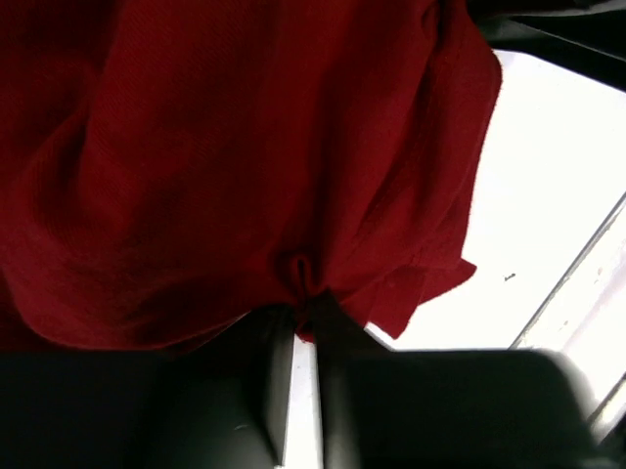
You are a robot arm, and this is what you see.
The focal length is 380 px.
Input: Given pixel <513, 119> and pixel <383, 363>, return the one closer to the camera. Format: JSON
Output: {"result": "pixel <383, 363>"}
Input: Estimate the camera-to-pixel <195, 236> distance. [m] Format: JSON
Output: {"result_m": 0.094}
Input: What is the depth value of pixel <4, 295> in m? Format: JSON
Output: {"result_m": 0.097}
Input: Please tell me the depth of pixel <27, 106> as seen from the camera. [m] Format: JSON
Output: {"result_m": 0.081}
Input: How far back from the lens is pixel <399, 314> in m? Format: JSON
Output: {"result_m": 0.155}
